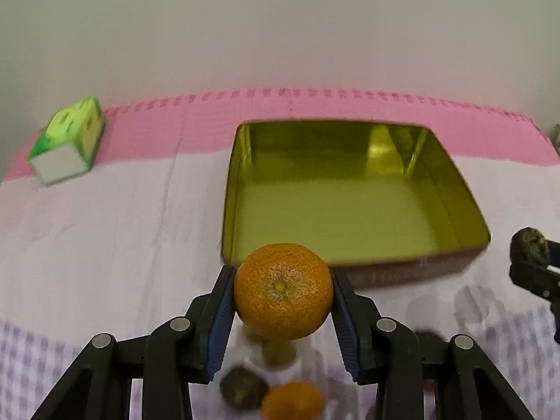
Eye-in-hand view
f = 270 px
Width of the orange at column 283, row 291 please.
39 millimetres

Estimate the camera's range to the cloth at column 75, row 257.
230 millimetres

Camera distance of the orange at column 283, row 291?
96 millimetres

